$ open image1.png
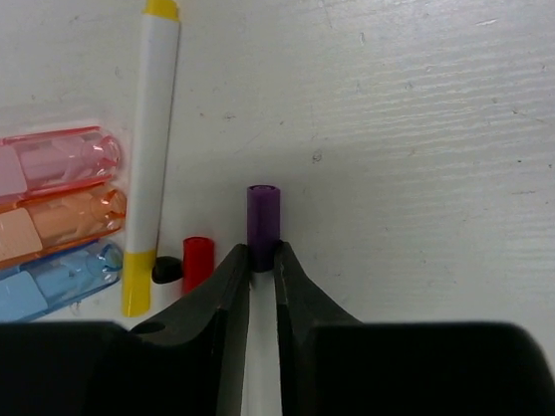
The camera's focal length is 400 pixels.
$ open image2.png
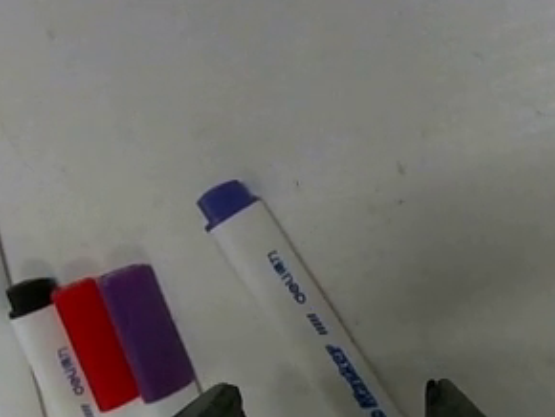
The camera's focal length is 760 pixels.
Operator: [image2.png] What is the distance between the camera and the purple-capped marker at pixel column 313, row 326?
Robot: 164 mm
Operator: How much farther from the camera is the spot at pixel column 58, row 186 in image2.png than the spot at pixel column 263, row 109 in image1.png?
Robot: 47 mm
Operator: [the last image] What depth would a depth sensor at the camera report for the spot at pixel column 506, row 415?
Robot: 151 mm
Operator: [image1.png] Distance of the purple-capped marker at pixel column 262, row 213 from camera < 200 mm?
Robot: yes
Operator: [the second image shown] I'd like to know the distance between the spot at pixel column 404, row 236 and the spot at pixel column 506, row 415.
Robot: 44 mm
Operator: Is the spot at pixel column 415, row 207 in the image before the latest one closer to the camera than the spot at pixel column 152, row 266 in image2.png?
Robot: yes
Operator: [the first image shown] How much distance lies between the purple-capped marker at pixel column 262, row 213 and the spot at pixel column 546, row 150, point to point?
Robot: 94 mm
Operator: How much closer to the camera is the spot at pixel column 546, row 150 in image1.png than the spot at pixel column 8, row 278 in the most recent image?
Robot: 74 mm
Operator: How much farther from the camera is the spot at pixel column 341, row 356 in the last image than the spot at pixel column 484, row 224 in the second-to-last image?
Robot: 29 mm
